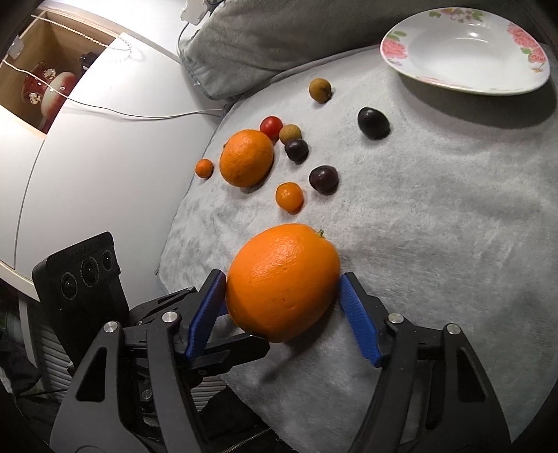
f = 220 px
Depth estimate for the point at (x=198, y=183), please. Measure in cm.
approximately 40.9 centimeters
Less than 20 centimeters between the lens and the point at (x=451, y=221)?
yes
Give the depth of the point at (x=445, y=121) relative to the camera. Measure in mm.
approximately 112 millimeters
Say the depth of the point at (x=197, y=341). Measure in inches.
approximately 2.7 inches
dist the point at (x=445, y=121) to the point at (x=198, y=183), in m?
approximately 0.413 meters
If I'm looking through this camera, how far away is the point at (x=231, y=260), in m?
approximately 0.223 meters
